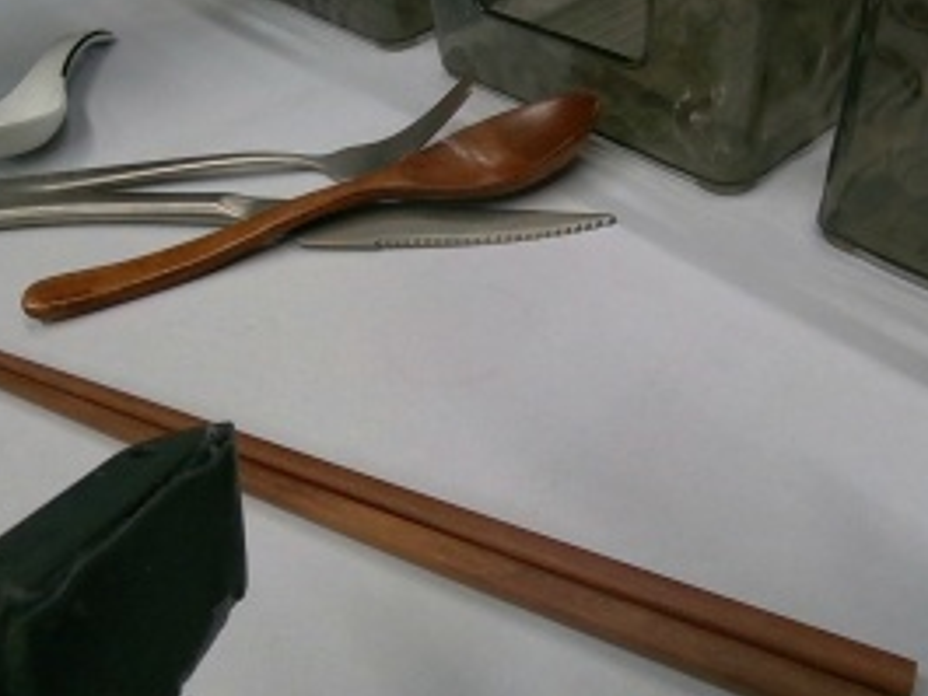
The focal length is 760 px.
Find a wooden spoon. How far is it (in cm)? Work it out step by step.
Location: (506, 155)
Edges: (43, 321), (592, 121)
Size in the image = √((592 - 43)² + (321 - 121)²) = 584 px
True size ≈ 17.6 cm
Distance from the camera = focal length · true size / size in the image = 760 · 17.6 / 584 = 22.9 cm
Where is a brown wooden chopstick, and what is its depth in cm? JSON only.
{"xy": [803, 645], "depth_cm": 13.0}
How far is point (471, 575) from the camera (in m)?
0.148
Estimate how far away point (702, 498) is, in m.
0.159
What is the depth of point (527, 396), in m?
0.184
